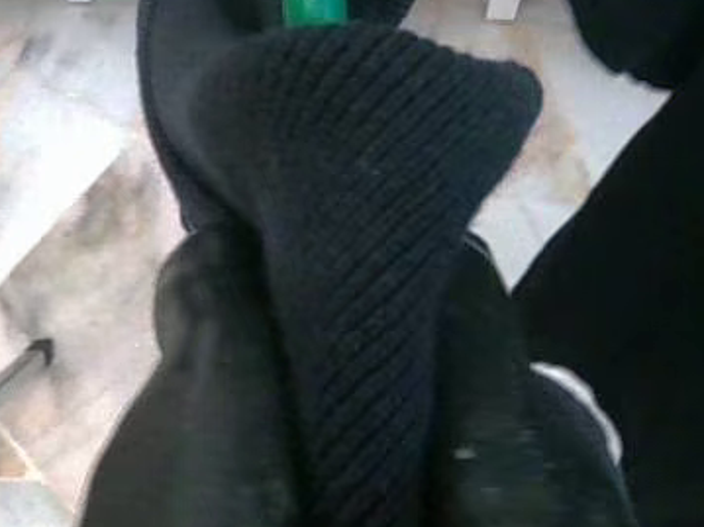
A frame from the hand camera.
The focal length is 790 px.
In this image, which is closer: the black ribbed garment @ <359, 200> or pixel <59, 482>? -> the black ribbed garment @ <359, 200>
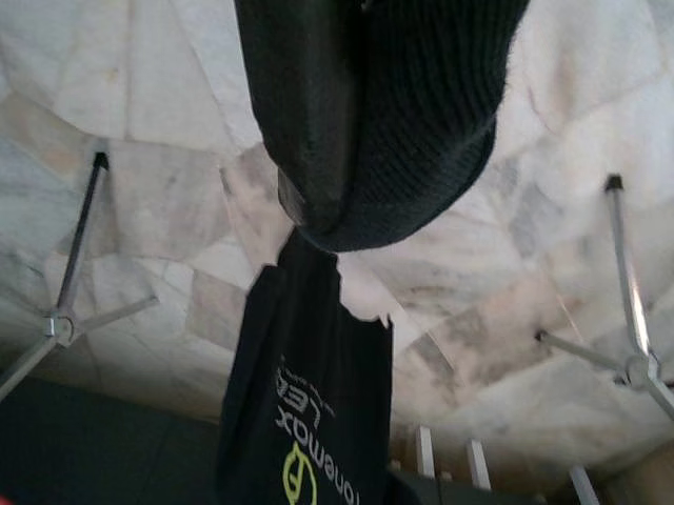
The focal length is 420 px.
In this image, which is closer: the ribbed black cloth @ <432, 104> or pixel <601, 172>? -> the ribbed black cloth @ <432, 104>
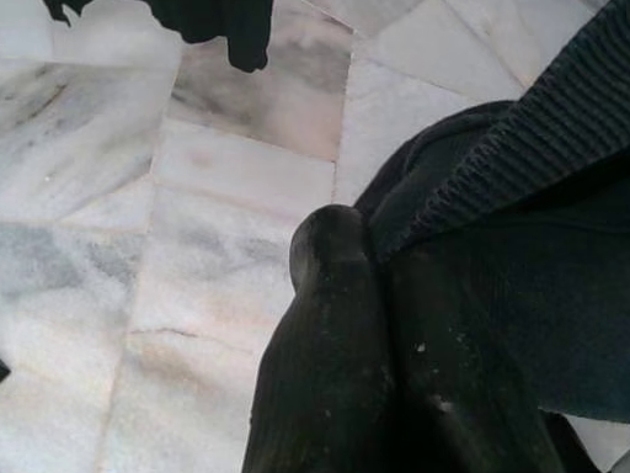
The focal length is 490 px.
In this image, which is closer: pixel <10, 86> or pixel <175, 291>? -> pixel <175, 291>
